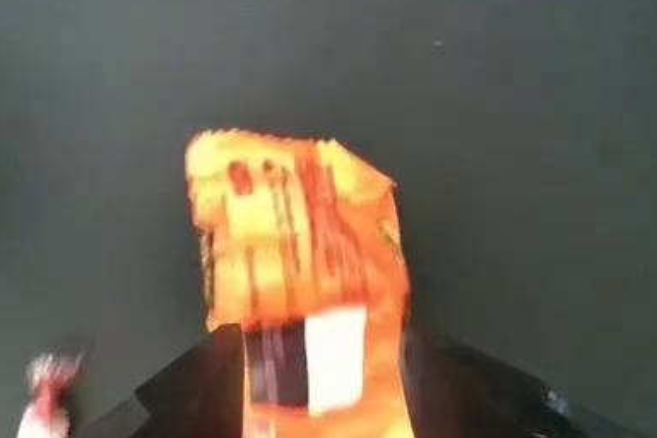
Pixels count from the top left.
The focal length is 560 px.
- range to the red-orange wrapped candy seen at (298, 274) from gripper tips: 26 mm.
